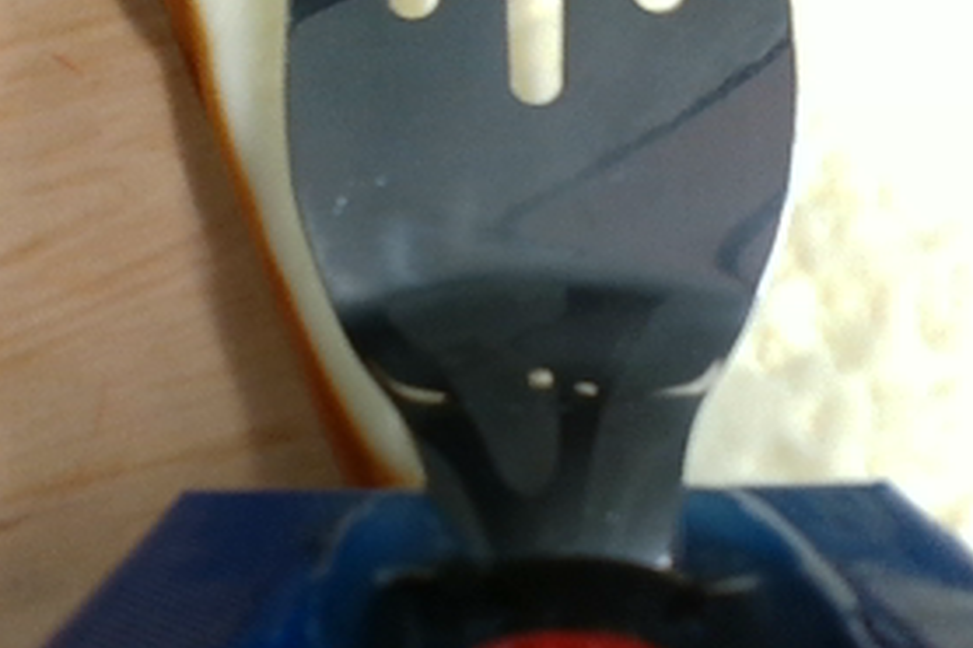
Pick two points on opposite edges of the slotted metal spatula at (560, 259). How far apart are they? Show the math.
Physical size ≈ 4.1 cm
Endpoints: (316, 259), (768, 259)
Size in the image = 768 - 316 = 452 px
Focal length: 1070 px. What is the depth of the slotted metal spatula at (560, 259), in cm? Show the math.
Depth = focal length · physical size / size in the image = 1070 · 4.1 / 452 = 9.7 cm
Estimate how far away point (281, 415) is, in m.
0.124
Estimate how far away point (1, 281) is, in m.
0.127
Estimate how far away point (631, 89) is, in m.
0.097
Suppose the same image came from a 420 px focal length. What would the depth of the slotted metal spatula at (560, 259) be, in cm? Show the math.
Depth = focal length · physical size / size in the image = 420 · 4.1 / 452 = 3.8 cm
